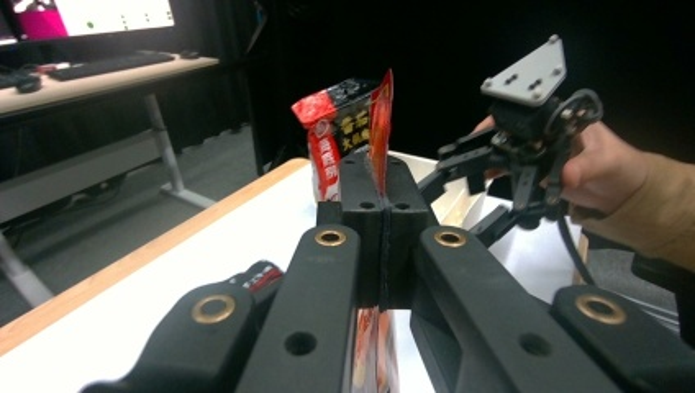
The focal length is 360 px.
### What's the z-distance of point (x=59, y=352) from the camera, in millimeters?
384 millimeters

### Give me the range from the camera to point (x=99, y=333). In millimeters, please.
404 millimeters

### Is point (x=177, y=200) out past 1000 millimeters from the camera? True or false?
true

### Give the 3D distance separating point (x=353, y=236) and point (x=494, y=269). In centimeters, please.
2.9 centimeters

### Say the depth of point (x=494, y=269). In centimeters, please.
6.7 centimeters

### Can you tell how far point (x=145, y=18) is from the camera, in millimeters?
1603 millimeters

